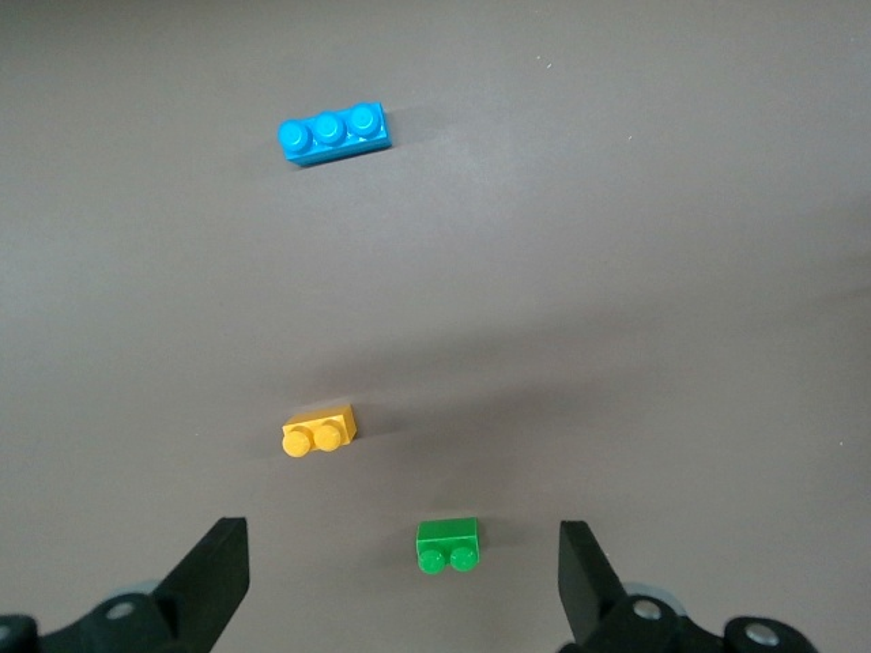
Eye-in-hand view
does the tool need to go right to center on the blue brick @ 335,134
=> No
Along the gripper's forward direction, how far do the fingertips have left to the green brick @ 449,546?
=> 35.3 cm
How far ahead, along the approach direction, is the yellow block from the gripper fingers?
=> 33.2 cm
What is the lateral distance, with direction, from the gripper tips to the yellow block?
=> 10.2 cm to the left
Sideways, where's the green brick @ 449,546 compared to the fingertips?
=> 2.0 cm to the right
Is the gripper going to be short of the blue brick @ 335,134 even after moving 60 cm in the direction it points?
=> No
